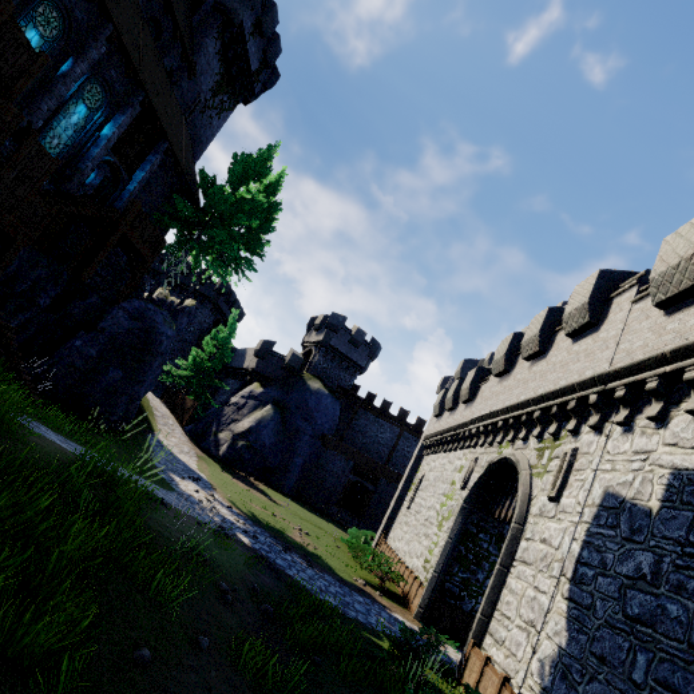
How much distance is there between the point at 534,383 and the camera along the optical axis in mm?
15190

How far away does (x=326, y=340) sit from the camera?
141 ft

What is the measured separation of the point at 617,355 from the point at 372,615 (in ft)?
33.5

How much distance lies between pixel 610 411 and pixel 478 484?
6971 mm

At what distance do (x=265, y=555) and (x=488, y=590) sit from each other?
20.9 feet

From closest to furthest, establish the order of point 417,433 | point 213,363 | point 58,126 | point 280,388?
point 58,126
point 213,363
point 280,388
point 417,433

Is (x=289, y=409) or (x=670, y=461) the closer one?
(x=670, y=461)

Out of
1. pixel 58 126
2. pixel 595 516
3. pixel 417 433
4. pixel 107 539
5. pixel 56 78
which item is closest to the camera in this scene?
pixel 107 539

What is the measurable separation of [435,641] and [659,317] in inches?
356

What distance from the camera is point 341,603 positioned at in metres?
12.5

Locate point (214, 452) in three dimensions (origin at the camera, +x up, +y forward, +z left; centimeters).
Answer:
(-854, 3360, 1067)

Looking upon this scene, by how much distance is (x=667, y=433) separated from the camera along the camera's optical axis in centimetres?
864

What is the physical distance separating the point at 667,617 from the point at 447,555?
10318 mm

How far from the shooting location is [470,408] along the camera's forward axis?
864 inches

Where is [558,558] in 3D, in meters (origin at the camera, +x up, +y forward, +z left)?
(-4.83, 9.83, -4.78)

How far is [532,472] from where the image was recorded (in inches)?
515

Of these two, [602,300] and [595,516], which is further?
[602,300]

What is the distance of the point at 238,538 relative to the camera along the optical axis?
13420mm

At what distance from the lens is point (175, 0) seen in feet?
75.1

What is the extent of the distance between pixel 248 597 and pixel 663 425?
8972 millimetres

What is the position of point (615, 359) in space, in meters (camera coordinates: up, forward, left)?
(-0.33, 10.89, -6.62)

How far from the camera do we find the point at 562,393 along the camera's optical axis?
12823 millimetres

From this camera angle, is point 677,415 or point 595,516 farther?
point 595,516
